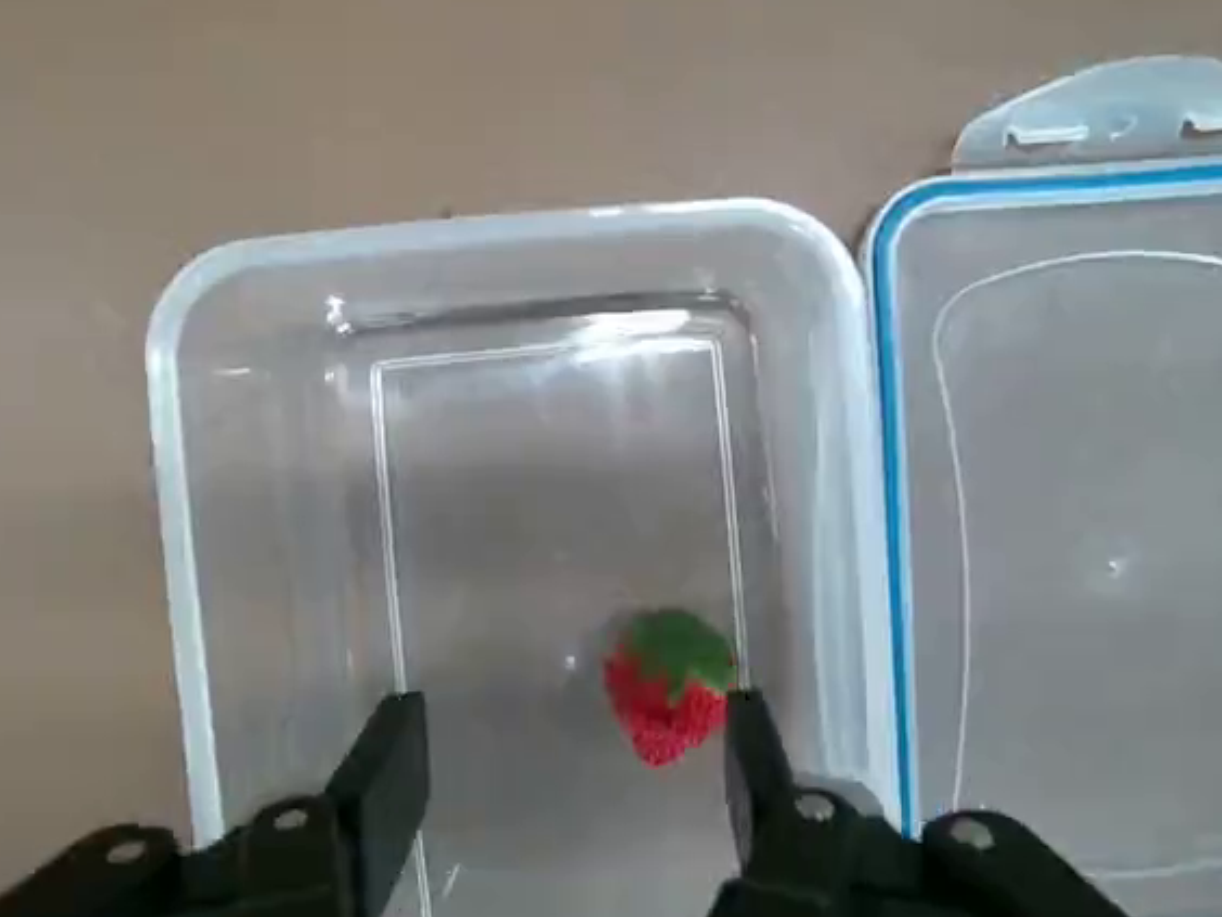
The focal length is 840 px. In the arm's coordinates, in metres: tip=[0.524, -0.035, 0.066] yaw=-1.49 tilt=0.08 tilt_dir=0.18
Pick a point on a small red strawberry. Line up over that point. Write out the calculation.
Small red strawberry: pixel (666, 699)
Where the gripper would land: (596, 629)
Error right in the picture ≈ 0.017 m
Error up in the picture ≈ -0.011 m
Picture right, in the arm's axes = (cos(yaw), sin(yaw)) = (cos(-1.49), sin(-1.49)) = (0.081, -0.997)
Picture up, in the arm's axes = (-sin(yaw), cos(yaw)) = (0.997, 0.081)
Move = error right · picture right + error up · picture up = 0.017 · (0.081, -0.997) + (-0.011) · (0.997, 0.081) = (-0.010, -0.018) m
New position = tip + move = (0.524, -0.035) + (-0.010, -0.018) = (0.514, -0.053) m
Distance to move = √((-0.010)² + (-0.018)²) = 0.021 m
Lined up before the move (within 0.02 m)? 0.021 ≥ 0.02, so no
